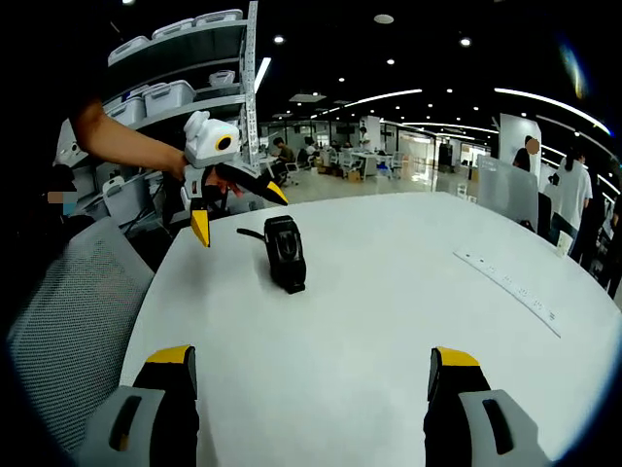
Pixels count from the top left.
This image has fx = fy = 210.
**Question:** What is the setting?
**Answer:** A large open-plan office

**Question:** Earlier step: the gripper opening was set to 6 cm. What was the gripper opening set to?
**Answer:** The gripper opening was set to 6 cm.

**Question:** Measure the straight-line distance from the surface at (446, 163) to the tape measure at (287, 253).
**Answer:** approximately 6.26 meters

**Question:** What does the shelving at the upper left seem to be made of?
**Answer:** The shelving seems to be made of metal.

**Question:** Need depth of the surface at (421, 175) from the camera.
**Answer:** approximately 4.52 meters

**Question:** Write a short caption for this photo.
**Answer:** A person holds a gripper with yellow-tipped fingers near a black object in a large office.

